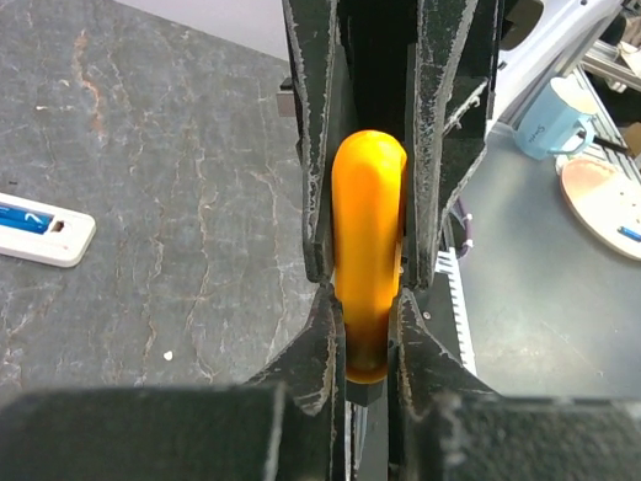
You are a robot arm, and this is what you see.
Operator: To keep clear of the battery at [6, 215], which way should the gripper head, left or right, from the camera's view?
[A] left [B] right
Robot: [B] right
Operator: Nudge the battery at [6, 215] a little leftward in the picture: are the orange cylinder at [367, 176] and the battery at [6, 215] then closer together or further apart?
[A] further apart [B] closer together
Robot: [A] further apart
Operator: Does the battery at [6, 215] fail to be farther from the lens than the orange cylinder at [367, 176]?
[A] no [B] yes
Robot: [A] no
